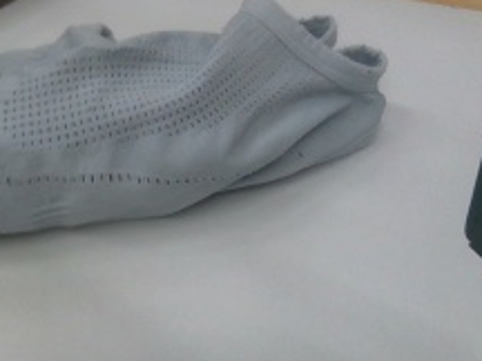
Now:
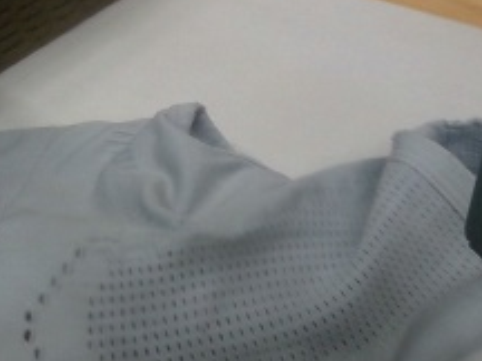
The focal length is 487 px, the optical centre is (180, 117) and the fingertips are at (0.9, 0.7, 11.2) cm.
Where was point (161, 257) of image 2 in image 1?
[59, 65]
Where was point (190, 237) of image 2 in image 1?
[80, 50]
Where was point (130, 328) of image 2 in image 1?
[36, 115]
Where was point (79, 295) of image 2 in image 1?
out of view
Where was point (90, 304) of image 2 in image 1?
[5, 104]
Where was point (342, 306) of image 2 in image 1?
[193, 90]
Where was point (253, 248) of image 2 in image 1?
[130, 65]
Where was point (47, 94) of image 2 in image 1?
out of view
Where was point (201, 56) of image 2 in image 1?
[115, 16]
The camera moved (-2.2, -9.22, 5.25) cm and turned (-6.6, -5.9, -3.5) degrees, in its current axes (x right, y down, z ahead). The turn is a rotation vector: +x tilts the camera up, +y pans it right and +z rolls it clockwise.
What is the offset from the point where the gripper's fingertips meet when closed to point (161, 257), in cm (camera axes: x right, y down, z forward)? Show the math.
Same point in image 1: (59, 65)
Lens distortion: small
With the camera's turn undone = (59, 65) rotated by (6.6, 5.9, 3.5) degrees = (114, 3)
Disparity in y = 3 - 257 = -254 px
Pixels from centre = 3 - 117 = -114 px
Depth = (focal length * move down - pixels from centre * move ahead) / disparity = (487 * (-9.22) - (-114) * 5.25) / (-254) = (-4490.14 - (-598.5)) / (-254) = -3891.64 / (-254) = 15.3 cm
Right of the camera = (x - centre x) * depth / focal length = (161 - 180) * 15.3 / 487 = -0.6 cm
Down from the camera = (y - centre y) * depth / focal length = (257 - 117) * 15.3 / 487 = 4.4 cm
Offset = (right, down, depth) - fingertips = (-0.6, 4.4, 15.3) - (0.9, 0.7, 11.2) = (-1.5, 3.7, 4.1) cm
Between the fingers? no
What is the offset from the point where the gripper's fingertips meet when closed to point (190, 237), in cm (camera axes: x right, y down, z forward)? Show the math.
Same point in image 1: (80, 50)
Lens distortion: small
With the camera's turn undone = (80, 50) rotated by (6.6, 5.9, 3.5) degrees = (136, -11)
Disparity in y = -11 - 237 = -248 px
Pixels from centre = -11 - 117 = -128 px
Depth = (focal length * move down - pixels from centre * move ahead) / disparity = (487 * (-9.22) - (-128) * 5.25) / (-248) = (-4490.14 - (-672)) / (-248) = -3818.14 / (-248) = 15.4 cm
Right of the camera = (x - centre x) * depth / focal length = (190 - 180) * 15.4 / 487 = 0.3 cm
Down from the camera = (y - centre y) * depth / focal length = (237 - 117) * 15.4 / 487 = 3.8 cm
Offset = (right, down, depth) - fingertips = (0.3, 3.8, 15.4) - (0.9, 0.7, 11.2) = (-0.6, 3.1, 4.2) cm
Between the fingers? no
